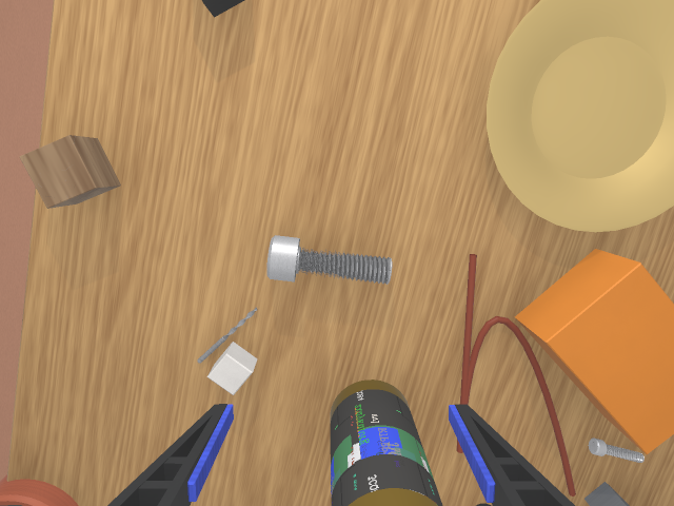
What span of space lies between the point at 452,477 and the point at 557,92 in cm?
30.8

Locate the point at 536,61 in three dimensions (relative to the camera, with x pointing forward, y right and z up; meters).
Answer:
(0.289, 0.133, 0.127)

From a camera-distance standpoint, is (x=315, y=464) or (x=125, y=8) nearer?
(x=125, y=8)

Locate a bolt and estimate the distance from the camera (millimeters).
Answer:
(348, 266), 300 millimeters

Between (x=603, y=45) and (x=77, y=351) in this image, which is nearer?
(x=603, y=45)

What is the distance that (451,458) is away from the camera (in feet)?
1.172

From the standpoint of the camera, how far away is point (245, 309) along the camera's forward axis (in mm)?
328

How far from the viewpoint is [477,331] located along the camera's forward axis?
0.336 m

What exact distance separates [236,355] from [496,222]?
21.4 centimetres

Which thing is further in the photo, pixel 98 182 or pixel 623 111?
pixel 623 111

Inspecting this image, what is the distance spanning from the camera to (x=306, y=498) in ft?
1.186

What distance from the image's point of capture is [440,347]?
1.108ft

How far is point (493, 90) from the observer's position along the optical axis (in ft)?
0.931

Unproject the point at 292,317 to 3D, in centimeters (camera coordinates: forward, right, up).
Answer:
(33.0, -3.4, -4.9)

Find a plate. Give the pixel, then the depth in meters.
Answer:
(588, 112), 0.301 meters

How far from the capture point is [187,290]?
0.324 meters

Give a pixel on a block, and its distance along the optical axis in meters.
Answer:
[233, 368], 0.312 meters

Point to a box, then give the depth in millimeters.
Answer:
(612,343), 287 millimeters

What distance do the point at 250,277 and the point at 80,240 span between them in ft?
0.408

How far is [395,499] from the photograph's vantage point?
220 mm

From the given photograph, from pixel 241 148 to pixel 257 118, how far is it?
23mm
